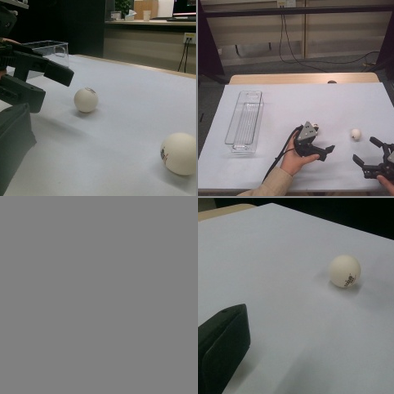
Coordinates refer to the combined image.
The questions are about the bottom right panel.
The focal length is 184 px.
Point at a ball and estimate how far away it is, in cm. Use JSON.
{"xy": [344, 270], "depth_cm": 20.8}
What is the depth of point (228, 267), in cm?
23.9
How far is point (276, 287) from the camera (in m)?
0.221
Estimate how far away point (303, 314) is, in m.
0.193
